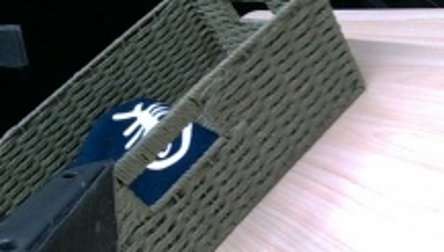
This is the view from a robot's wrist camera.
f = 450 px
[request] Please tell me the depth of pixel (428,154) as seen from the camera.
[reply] 13.1 in
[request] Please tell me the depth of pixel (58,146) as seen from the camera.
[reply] 21.3 in
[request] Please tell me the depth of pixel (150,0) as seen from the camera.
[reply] 48.8 in
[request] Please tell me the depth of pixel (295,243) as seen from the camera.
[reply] 13.4 in
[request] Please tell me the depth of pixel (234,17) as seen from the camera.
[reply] 21.4 in
